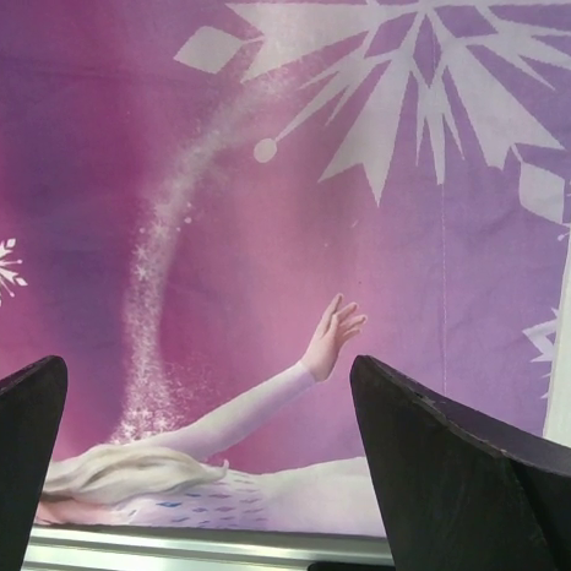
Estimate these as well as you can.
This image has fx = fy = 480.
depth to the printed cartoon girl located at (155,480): 30.1 centimeters.
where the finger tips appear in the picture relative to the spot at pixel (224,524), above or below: Above.
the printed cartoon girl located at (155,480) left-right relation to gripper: Left.
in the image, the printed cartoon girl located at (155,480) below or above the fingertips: Below.
